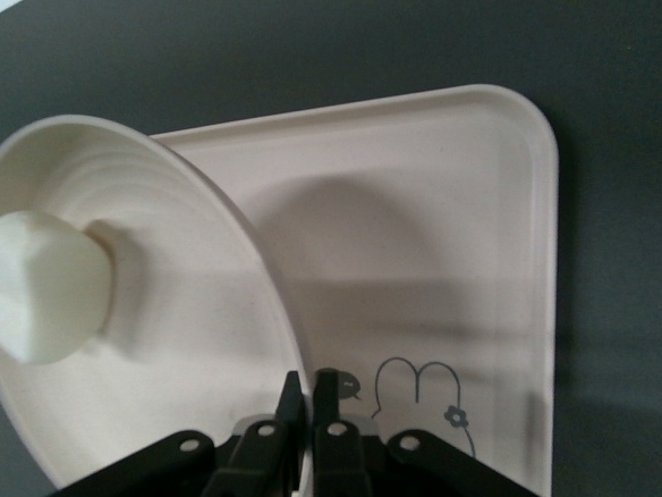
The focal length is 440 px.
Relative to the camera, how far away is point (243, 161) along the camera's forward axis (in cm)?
25.8

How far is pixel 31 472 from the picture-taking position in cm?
37.4

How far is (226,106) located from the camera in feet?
0.875

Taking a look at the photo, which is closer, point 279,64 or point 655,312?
point 655,312

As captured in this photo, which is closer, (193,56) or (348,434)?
(348,434)

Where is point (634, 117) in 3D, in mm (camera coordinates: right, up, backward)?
(118, 51, -169)

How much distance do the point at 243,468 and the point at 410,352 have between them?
12.3 centimetres

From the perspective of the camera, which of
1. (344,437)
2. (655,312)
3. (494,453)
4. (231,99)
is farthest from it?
(231,99)

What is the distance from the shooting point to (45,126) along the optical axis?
0.655ft

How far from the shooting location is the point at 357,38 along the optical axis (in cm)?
22.5

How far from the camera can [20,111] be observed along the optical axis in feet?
1.230

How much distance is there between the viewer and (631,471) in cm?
17.1

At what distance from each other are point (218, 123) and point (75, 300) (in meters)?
0.129

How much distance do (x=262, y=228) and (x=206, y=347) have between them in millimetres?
72

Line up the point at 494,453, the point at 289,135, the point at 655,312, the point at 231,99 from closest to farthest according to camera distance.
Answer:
the point at 655,312 → the point at 494,453 → the point at 289,135 → the point at 231,99

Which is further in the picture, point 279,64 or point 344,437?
point 279,64

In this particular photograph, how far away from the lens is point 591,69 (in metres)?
0.176

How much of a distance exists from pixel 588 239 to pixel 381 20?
143 millimetres

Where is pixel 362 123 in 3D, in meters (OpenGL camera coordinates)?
(0.016, 0.063, -0.221)

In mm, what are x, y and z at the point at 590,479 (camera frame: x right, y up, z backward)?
(106, -95, -177)

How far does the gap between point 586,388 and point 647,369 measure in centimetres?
2.3

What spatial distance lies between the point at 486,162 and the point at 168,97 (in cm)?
21.1

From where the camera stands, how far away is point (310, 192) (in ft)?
0.775
